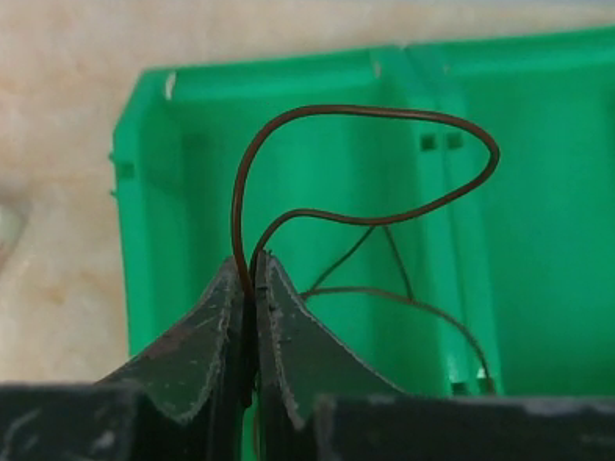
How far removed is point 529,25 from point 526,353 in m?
0.165

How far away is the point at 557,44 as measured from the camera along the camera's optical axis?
10.79 inches

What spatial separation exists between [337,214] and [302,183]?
0.074 feet

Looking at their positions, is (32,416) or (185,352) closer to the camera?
(32,416)

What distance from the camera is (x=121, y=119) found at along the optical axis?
0.234 meters

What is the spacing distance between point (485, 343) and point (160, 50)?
20.9 cm

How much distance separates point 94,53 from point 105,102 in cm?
2.7

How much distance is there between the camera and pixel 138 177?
0.225m

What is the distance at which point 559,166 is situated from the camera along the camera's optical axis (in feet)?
1.007

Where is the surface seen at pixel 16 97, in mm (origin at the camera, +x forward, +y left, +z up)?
(303, 150, 68)

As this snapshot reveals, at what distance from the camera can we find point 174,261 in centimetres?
25.4

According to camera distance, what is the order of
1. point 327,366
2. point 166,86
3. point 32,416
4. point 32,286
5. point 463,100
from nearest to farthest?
point 32,416 → point 327,366 → point 463,100 → point 166,86 → point 32,286

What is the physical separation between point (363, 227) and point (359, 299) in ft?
0.113

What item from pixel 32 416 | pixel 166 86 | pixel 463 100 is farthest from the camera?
pixel 166 86

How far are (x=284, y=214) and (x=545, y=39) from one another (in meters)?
0.143

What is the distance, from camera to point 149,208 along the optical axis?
23.1cm

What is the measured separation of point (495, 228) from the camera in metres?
0.304

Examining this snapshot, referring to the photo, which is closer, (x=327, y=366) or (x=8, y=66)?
(x=327, y=366)

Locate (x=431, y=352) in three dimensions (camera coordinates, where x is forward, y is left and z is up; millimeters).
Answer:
(233, -45, -45)

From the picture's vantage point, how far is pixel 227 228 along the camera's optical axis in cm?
29.9

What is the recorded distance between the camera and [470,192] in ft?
0.743

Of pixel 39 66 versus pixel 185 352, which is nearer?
pixel 185 352

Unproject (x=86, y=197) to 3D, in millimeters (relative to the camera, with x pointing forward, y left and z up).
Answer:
(300, 110, 16)
